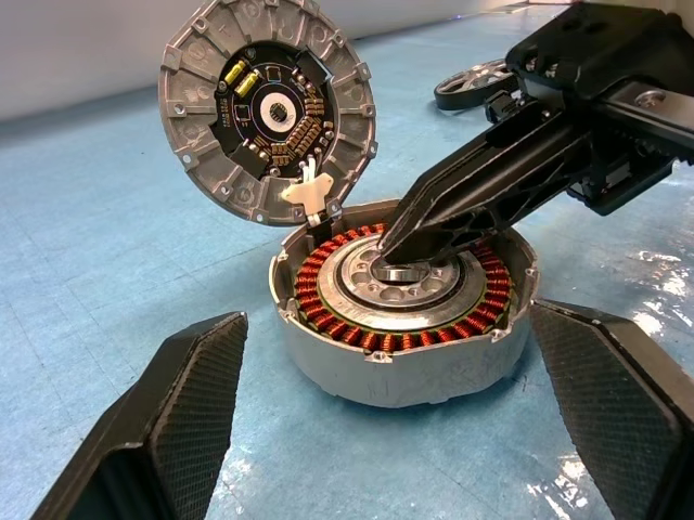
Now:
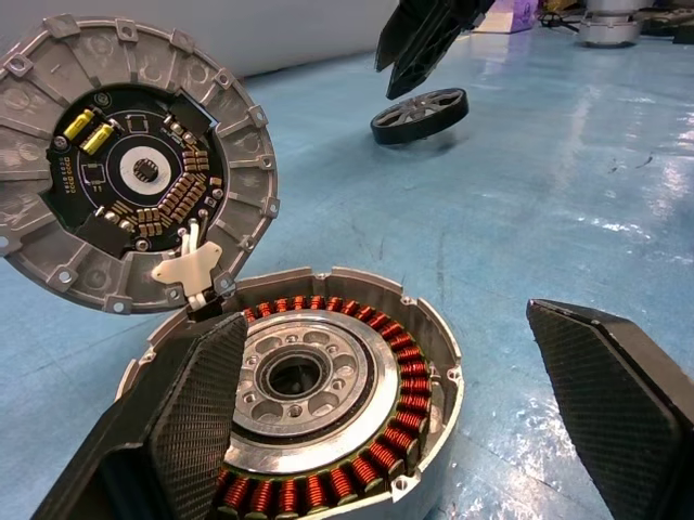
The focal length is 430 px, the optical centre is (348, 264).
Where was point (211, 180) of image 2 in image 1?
[325, 123]
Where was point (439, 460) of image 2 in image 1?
[520, 326]
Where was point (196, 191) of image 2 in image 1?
[314, 131]
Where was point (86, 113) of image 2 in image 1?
[240, 63]
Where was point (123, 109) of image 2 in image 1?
[263, 62]
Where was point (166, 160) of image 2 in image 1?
[293, 105]
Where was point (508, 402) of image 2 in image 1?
hidden
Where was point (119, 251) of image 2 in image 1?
[259, 175]
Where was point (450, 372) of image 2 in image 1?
[528, 270]
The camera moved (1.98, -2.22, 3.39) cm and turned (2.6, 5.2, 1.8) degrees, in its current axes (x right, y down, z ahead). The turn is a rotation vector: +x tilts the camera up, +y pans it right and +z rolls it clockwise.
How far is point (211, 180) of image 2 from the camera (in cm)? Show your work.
In image 1: (325, 123)
Lens distortion: small
Without the rotation = (325, 123) rotated by (-2.6, -5.2, -1.8) degrees = (282, 144)
Shift in x = 282 − 211 = 71 px
Pixels from centre = 282 − 348 = -66 px
Depth = (focal length × move right − pixels from centre × move ahead) ÷ shift = (430 × 1.98 − (-66) × 3.39) ÷ 71 = (851.4 − (-223.74)) ÷ 71 = 1075.14 ÷ 71 = 15.1 cm
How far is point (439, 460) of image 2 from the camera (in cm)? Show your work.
In image 1: (520, 326)
Lens distortion: small
Without the rotation = (520, 326) rotated by (-2.6, -5.2, -1.8) degrees = (479, 339)
Shift in y = 339 − 460 = -121 px
Pixels from centre = 339 − 264 = 75 px
Depth = (focal length × move down − pixels from centre × move ahead) ÷ shift = (430 × (-2.22) − 75 × 3.39) ÷ (-121) = (-954.6 − 254.25) ÷ (-121) = -1208.85 ÷ (-121) = 10.0 cm
